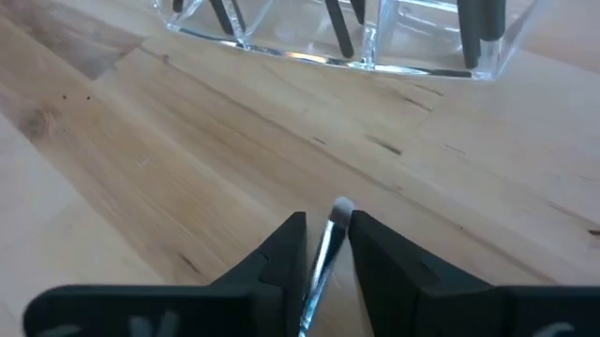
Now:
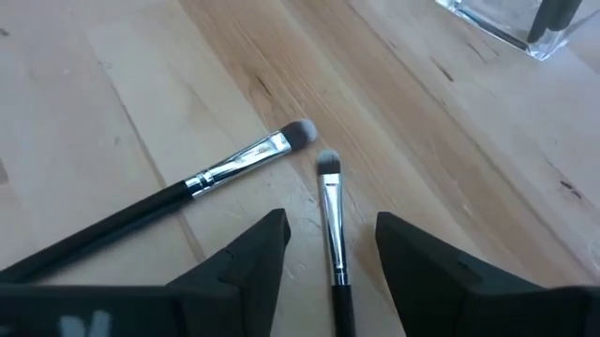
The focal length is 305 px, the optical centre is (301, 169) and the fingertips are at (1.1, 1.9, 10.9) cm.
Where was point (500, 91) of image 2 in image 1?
[461, 141]
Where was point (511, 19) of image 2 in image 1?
[437, 50]
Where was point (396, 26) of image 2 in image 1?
[317, 117]
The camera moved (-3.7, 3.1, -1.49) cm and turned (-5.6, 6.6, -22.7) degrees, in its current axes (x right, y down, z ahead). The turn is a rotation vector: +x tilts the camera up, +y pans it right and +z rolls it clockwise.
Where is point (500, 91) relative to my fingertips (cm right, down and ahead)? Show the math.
Same point in image 1: (461, 141)
Lens distortion: small
Without the rotation = (461, 141) rotated by (5.6, -6.6, 22.7) degrees = (424, 168)
Shift in y = 168 − 91 = 77 px
Pixels from centre = 168 − 169 = -1 px
Depth = (focal length × move down − pixels from centre × move ahead) ÷ shift = (305 × 3.1 − (-1) × (-1.49)) ÷ 77 = (945.5 − 1.49) ÷ 77 = 944.01 ÷ 77 = 12.3 cm
Right of the camera = (x − centre x) × depth ÷ focal length = (500 − 301) × 12.3 ÷ 305 = 8.0 cm
Down from the camera = (y − centre y) × depth ÷ focal length = (91 − 169) × 12.3 ÷ 305 = -3.1 cm
From the fingertips = (right, down, depth) − fingertips = (8.0, -3.1, 12.3) − (1.1, 1.9, 10.9) = (6.9, -5.0, 1.4) cm
Between the fingers? no
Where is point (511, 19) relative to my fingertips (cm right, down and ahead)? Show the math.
Same point in image 1: (437, 50)
Lens distortion: small
Without the rotation = (437, 50) rotated by (5.6, -6.6, 22.7) degrees = (441, 77)
Shift in x = 441 − 511 = -70 px
Pixels from centre = 441 − 301 = 140 px
Depth = (focal length × move right − pixels from centre × move ahead) ÷ shift = (305 × (-3.7) − 140 × (-1.49)) ÷ (-70) = (-1128.5 − (-208.6)) ÷ (-70) = -919.9 ÷ (-70) = 13.1 cm
Right of the camera ≈ 9.1 cm
Down from the camera ≈ -6.5 cm
From the fingertips = (right, down, depth) − fingertips = (9.1, -6.5, 13.1) − (1.1, 1.9, 10.9) = (8.0, -8.4, 2.2) cm
Between the fingers? no
